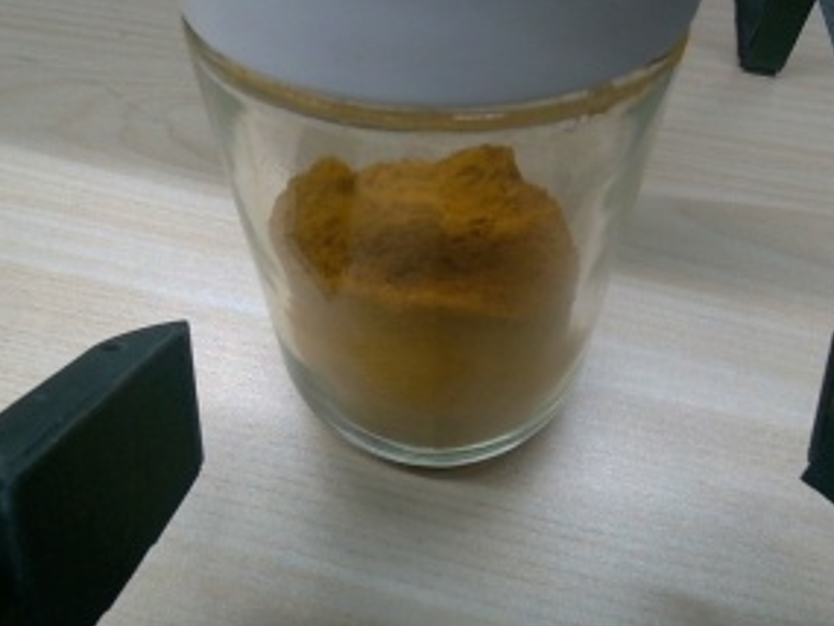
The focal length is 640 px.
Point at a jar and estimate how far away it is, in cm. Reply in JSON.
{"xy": [434, 168], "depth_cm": 6.2}
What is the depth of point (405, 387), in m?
0.10
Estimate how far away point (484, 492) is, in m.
0.12
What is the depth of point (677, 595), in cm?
10.9
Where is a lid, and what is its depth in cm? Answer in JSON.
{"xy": [455, 30], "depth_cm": 5.2}
